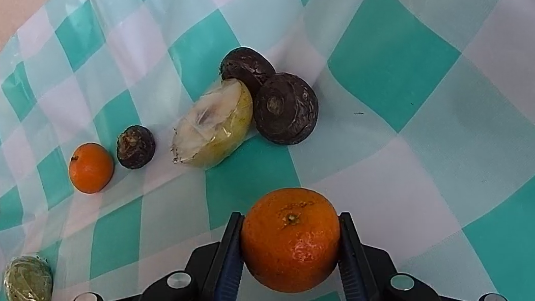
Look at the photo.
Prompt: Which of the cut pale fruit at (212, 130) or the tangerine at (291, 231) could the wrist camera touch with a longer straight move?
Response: the cut pale fruit

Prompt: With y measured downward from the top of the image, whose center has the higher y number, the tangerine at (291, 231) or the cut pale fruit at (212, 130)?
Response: the tangerine

